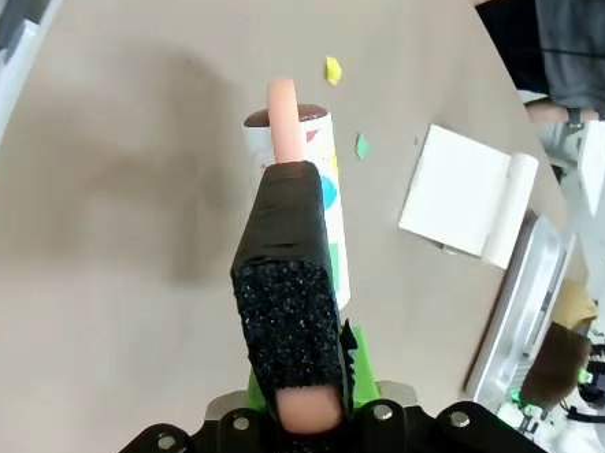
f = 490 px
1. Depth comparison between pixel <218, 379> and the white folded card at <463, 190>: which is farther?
the white folded card at <463, 190>
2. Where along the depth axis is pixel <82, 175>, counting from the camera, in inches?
8.6 inches
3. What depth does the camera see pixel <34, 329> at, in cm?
21.6 centimeters
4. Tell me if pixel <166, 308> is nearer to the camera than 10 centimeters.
no
